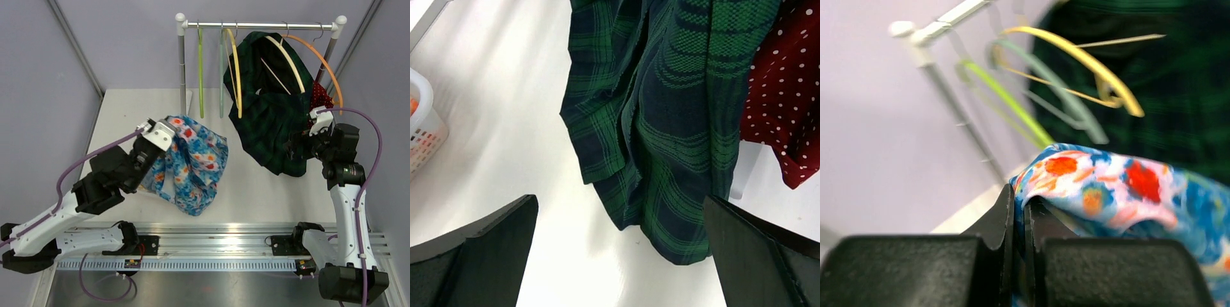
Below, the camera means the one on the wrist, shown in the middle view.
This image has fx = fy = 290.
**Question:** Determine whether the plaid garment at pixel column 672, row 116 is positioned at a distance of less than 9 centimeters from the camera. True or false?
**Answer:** False.

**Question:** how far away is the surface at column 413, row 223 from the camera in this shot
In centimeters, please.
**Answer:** Approx. 39.3 centimeters.

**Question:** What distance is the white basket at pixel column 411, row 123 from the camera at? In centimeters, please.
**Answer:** Approx. 31.9 centimeters.

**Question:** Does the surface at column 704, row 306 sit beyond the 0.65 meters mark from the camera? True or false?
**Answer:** False.

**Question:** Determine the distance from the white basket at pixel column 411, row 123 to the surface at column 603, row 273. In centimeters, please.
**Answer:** Approx. 27.8 centimeters.

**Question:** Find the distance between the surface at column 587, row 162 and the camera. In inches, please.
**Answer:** Approx. 15.6 inches.

